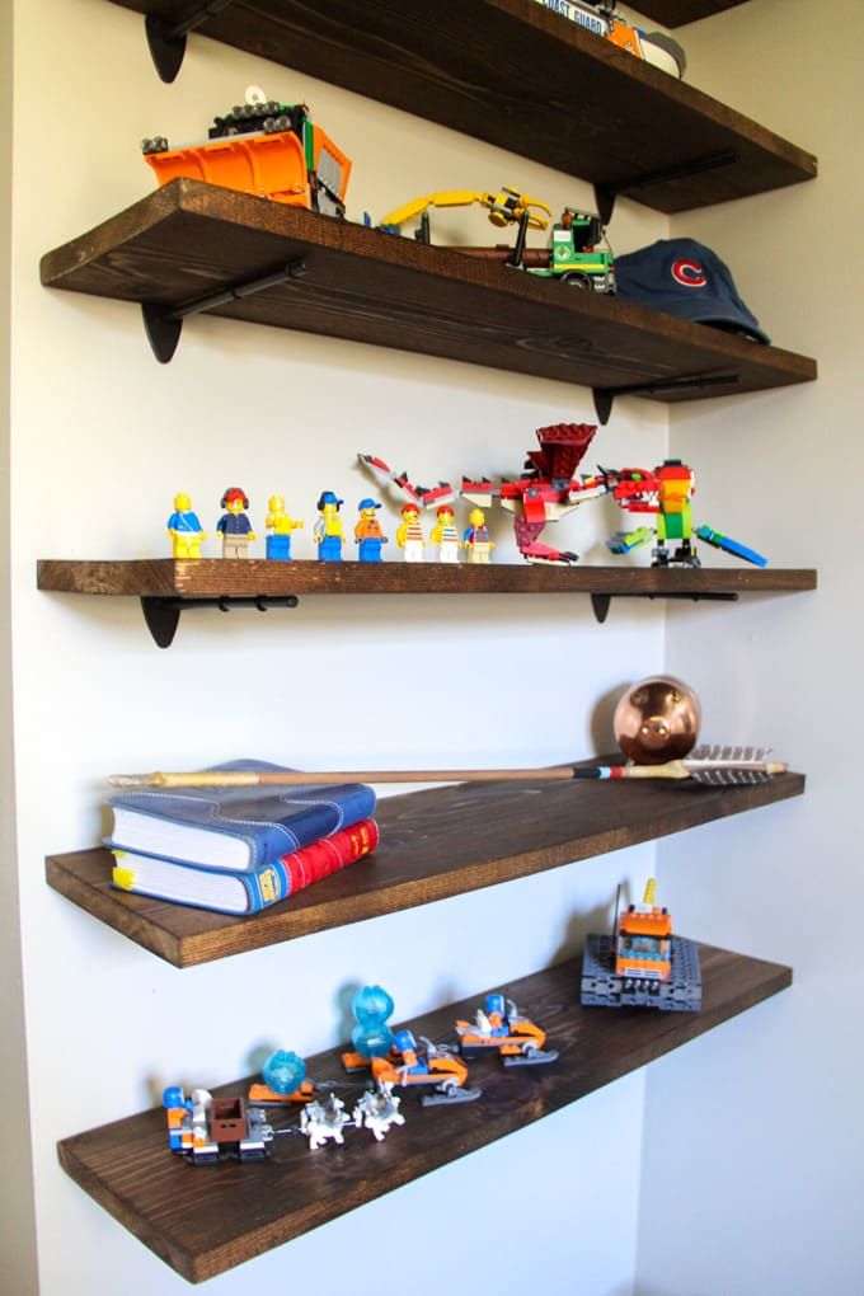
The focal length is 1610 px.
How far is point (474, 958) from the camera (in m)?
1.448
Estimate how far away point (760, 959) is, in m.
1.588
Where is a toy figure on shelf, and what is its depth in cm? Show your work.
Location: (522, 493)
Edge pixels: (364, 466), (605, 484)
Size in the image = sqrt((605 - 364)^2 + (484 - 466)^2) = 242 px
Physical size: about 20.0 cm
Distance = focal length * physical size / size in the image = 1610 * 20.0 / 242 = 133.1 cm
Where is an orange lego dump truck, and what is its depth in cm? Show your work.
Location: (261, 156)
Edge pixels: (144, 141), (348, 168)
Size in the image = sqrt((348 - 144)^2 + (168 - 141)^2) = 206 px
Physical size: about 13.7 cm
Distance = focal length * physical size / size in the image = 1610 * 13.7 / 206 = 107.1 cm
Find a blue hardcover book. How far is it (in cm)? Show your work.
Location: (242, 882)
Edge pixels: (120, 890), (376, 845)
Size in the image = sqrt((376 - 120)^2 + (890 - 845)^2) = 260 px
Physical size: about 17.5 cm
Distance = focal length * physical size / size in the image = 1610 * 17.5 / 260 = 108.4 cm
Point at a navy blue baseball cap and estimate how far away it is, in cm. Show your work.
Location: (685, 285)
Edge pixels: (615, 257), (770, 338)
Size in the image = sqrt((770 - 615)^2 + (338 - 257)^2) = 175 px
Physical size: about 15.4 cm
Distance = focal length * physical size / size in the image = 1610 * 15.4 / 175 = 141.7 cm
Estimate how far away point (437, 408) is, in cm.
137.0
